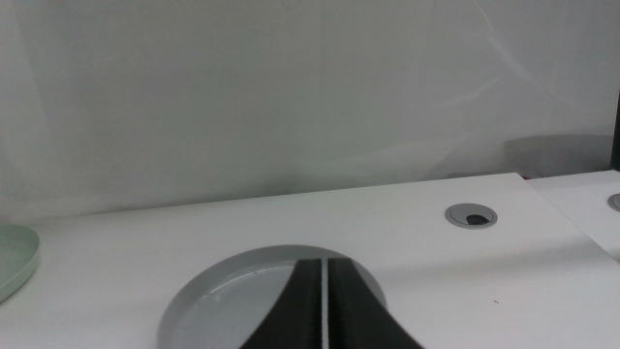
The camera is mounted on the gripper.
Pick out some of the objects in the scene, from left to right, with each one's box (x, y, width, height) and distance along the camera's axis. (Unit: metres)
- light green bowl: [0, 225, 40, 77]; 0.526 m
- gray plate: [158, 245, 228, 104]; 0.388 m

